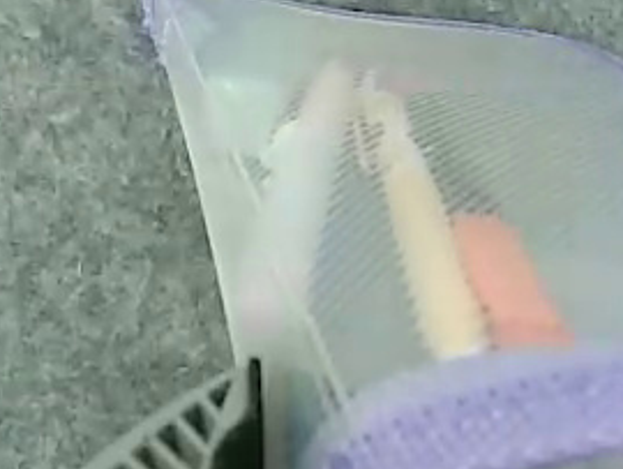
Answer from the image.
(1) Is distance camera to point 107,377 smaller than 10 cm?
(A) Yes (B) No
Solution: (B)
